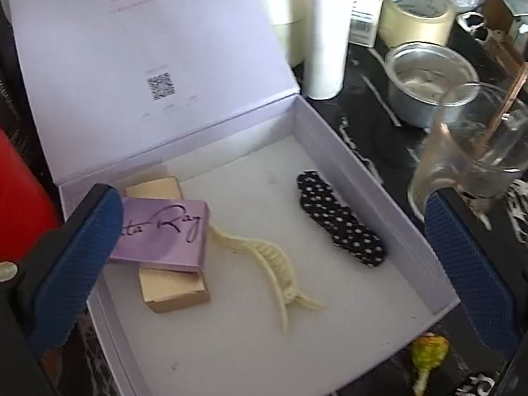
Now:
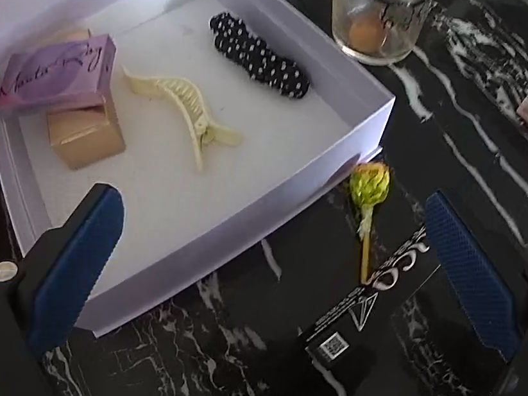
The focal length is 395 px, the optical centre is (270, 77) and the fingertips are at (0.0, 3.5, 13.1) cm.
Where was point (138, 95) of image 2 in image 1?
[222, 246]
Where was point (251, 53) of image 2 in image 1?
[338, 223]
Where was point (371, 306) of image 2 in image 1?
out of view
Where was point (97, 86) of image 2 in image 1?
[198, 260]
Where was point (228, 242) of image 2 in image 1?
out of view
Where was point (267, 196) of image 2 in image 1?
[345, 366]
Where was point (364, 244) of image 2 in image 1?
out of view
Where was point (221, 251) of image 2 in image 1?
out of view
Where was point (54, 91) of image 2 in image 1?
[151, 255]
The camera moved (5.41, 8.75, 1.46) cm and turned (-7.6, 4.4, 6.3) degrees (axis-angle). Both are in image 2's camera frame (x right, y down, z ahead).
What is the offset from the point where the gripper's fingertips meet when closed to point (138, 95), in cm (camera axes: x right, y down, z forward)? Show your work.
Same point in image 1: (222, 246)
Lens distortion: too large to triangulate
Depth ≈ 29.4 cm
Right of the camera ≈ -10.2 cm
Down from the camera ≈ 1.4 cm
Offset = (right, down, depth) - fingertips = (-10.2, 1.4, 29.4) - (0.0, 3.5, 13.1) = (-10.2, -2.1, 16.3) cm
Would closing now pinch that exact spot? no
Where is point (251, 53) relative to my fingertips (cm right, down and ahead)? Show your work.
Same point in image 1: (338, 223)
Lens distortion: too large to triangulate
Depth ≈ 29.1 cm
Right of the camera = (x - centre x) · depth / focal length = (251 - 270) · 29.1 / 395 = -1.4 cm
Down from the camera = (y - centre y) · depth / focal length = (53 - 77) · 29.1 / 395 = -1.8 cm
Offset = (right, down, depth) - fingertips = (-1.4, -1.8, 29.1) - (0.0, 3.5, 13.1) = (-1.4, -5.3, 16.0) cm
Would closing now pinch that exact spot? no
